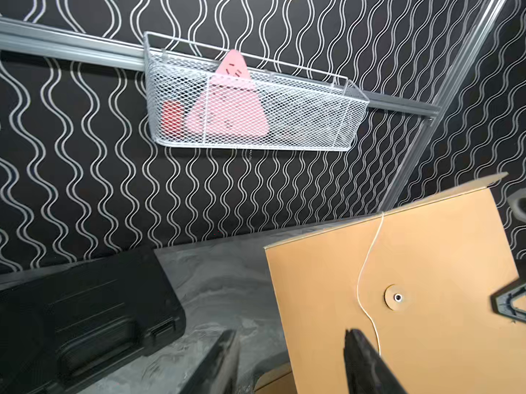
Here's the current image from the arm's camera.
the pink triangle near (228, 108) offset from gripper (L/R): 9.8 centimetres to the left.
depth at the pink triangle near (228, 108): 36.2 centimetres.
